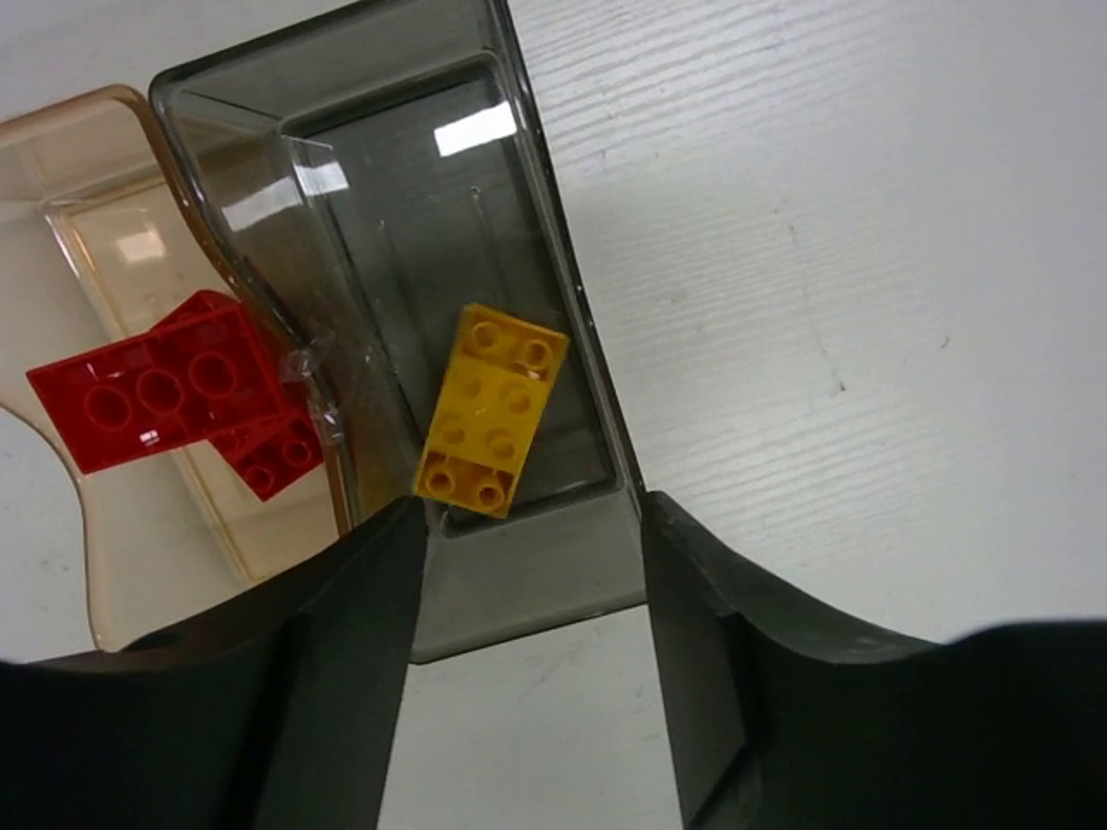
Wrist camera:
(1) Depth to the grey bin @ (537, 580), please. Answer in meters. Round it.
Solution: 0.21
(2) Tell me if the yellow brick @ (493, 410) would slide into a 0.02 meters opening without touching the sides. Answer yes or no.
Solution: No
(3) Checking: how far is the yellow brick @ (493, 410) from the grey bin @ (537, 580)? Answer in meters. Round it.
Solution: 0.05
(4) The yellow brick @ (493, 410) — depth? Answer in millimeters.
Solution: 206
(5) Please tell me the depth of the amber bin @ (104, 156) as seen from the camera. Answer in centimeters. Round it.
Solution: 18
